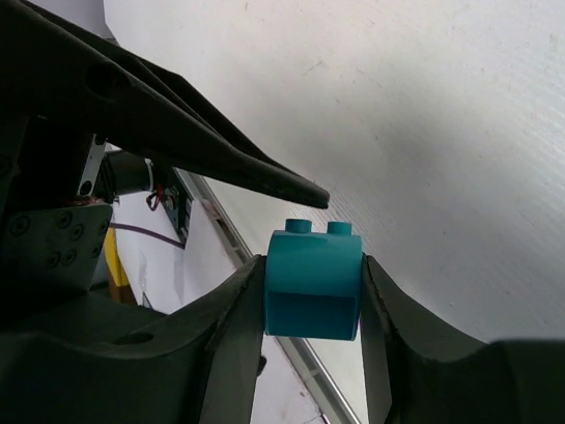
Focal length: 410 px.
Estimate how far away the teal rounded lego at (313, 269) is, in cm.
14.4
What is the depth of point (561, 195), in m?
0.15
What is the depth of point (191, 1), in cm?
37.7
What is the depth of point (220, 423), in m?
0.08
